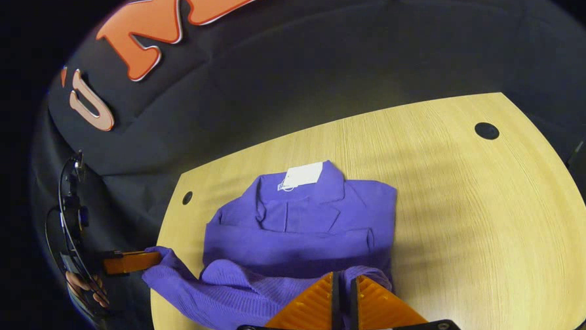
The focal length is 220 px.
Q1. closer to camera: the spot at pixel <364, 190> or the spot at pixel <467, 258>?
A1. the spot at pixel <467, 258>

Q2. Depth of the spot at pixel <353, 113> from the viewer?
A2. 48.8 cm

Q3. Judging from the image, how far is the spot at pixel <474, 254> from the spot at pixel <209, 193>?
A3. 64.7 cm

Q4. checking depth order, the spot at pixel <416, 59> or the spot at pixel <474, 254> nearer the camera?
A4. the spot at pixel <474, 254>

